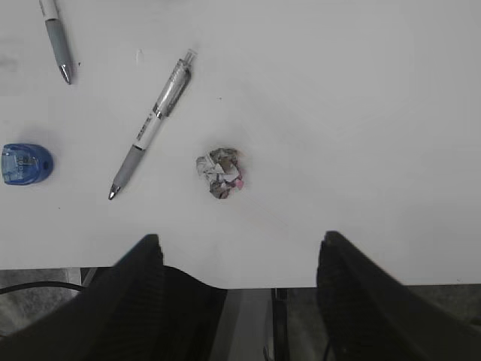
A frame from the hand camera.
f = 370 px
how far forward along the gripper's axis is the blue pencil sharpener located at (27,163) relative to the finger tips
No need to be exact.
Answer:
Estimated 0.20 metres.
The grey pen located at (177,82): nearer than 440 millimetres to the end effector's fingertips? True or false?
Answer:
True.
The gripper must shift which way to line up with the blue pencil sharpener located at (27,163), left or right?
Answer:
Left, no doubt.
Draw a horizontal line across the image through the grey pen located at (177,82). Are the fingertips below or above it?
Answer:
In the image, the fingertips are below the grey pen located at (177,82).
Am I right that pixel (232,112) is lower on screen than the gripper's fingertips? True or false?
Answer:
False.
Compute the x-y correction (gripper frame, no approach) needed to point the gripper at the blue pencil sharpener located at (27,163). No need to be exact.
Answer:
It's 0.18 metres to the left and 0.06 metres down in the gripper's frame.
